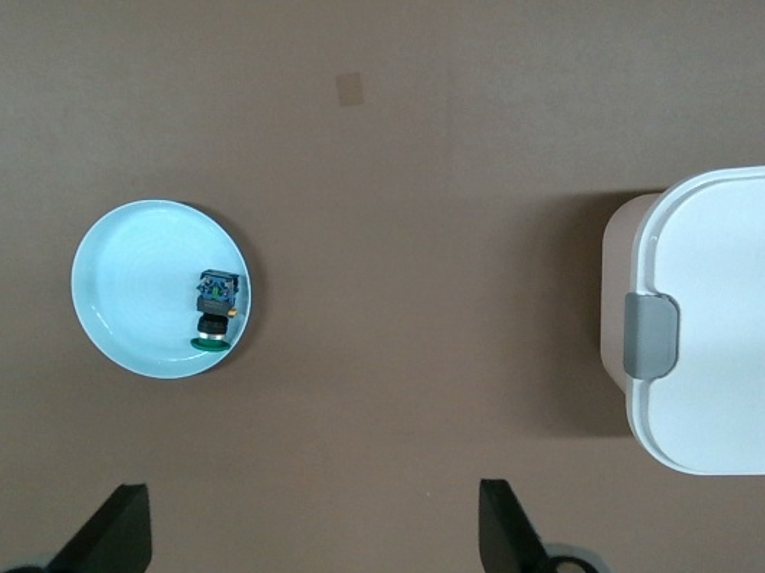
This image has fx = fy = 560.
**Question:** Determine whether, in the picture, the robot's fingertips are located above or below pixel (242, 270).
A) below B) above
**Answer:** A

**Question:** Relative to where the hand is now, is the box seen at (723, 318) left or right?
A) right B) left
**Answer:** A

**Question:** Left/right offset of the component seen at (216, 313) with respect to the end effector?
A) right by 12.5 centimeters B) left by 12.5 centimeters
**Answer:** B

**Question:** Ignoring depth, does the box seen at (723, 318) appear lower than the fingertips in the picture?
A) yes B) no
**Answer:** B

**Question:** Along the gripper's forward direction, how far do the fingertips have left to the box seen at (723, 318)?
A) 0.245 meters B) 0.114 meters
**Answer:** A

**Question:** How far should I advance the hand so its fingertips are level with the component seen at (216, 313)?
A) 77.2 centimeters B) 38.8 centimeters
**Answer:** B

